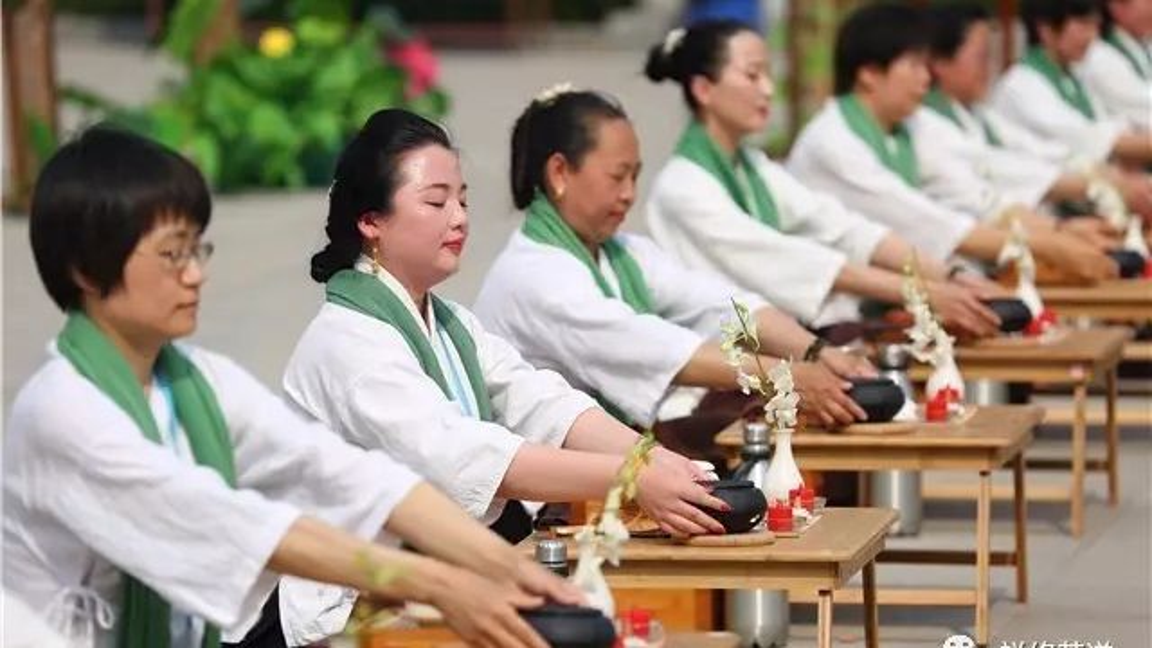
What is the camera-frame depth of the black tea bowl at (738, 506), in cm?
932.3
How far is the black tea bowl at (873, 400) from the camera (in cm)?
1150.2
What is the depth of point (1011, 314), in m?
13.827
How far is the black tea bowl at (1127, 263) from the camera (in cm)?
1604.9
